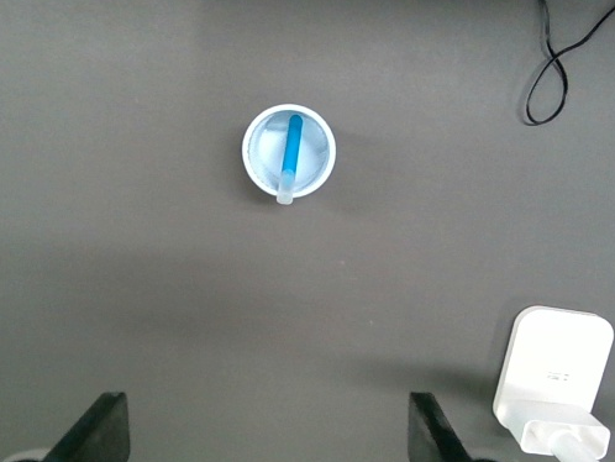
In three-dimensional space, how far apart are the spot at pixel (424, 119) and the spot at pixel (187, 456)? Report lengths in cm. 54.5 centimetres
Could you estimate how far the spot at pixel (112, 292) is from the camera? Report lengths in cm. 60.3 centimetres
Compute the depth of the spot at pixel (321, 142) in camera coordinates. Report lengths in cm. 56.1 centimetres
Of the spot at pixel (579, 137) and the spot at pixel (187, 456), is the latter farther from the camera? (Y/N) Y
How far is the spot at pixel (424, 119) from where the picture was taken? Report lengths in cm. 56.0 centimetres
Checking: how far is the spot at pixel (385, 356) from my camera right now? Report lengths in cm. 62.0 centimetres
30 centimetres: is the spot at pixel (418, 50) farther than that from the camera? (Y/N) Y
Now find how far the spot at pixel (579, 137) is from the spot at pixel (385, 356). Report lengths in cm. 34.9 centimetres
